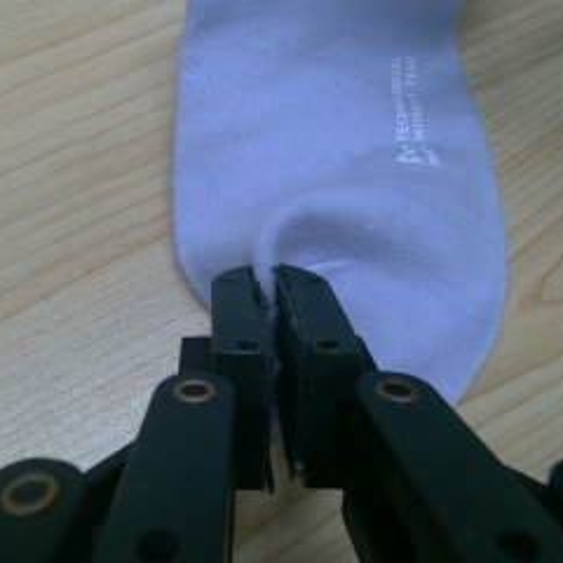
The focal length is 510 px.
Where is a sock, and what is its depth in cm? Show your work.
Location: (331, 174)
Edges: (174, 200), (498, 200)
Size in pixels = 498 - 174 = 324 px
Actual size ≈ 7.6 cm
Depth = focal length × actual size / size in pixels = 510 × 7.6 / 324 = 12.0 cm
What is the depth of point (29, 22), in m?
0.155
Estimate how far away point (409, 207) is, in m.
0.105
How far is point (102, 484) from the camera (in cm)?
6.1
